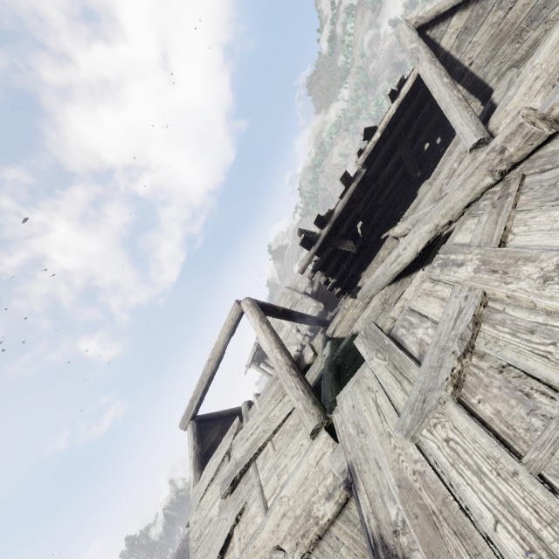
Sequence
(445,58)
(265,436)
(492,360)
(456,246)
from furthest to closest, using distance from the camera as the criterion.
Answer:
(445,58)
(265,436)
(456,246)
(492,360)

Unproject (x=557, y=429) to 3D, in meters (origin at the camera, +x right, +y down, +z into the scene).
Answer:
(1.70, 0.92, 1.71)

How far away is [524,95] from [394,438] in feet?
24.1

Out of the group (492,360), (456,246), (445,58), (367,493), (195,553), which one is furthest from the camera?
(445,58)

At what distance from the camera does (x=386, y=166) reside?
995 cm

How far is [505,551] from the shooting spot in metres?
1.64

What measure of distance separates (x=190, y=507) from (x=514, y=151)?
943 centimetres

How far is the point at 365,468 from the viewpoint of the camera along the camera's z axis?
3.07m

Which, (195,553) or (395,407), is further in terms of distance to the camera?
(195,553)

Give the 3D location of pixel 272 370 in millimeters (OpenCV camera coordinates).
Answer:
(-658, 8093, 24781)

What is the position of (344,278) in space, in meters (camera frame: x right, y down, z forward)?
(2.73, -0.06, 11.74)

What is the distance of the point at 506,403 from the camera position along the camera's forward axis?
6.87 ft

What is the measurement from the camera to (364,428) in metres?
3.46

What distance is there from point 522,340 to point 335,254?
8520 millimetres

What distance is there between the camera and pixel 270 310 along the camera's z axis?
9.56m

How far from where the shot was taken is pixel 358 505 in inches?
114

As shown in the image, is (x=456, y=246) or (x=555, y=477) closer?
(x=555, y=477)

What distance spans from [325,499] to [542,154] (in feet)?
17.6

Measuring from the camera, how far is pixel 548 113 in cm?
368

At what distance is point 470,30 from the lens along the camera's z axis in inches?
278

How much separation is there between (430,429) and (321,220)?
748cm

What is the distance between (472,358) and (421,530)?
56.9 inches

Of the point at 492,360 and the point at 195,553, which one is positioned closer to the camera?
the point at 492,360
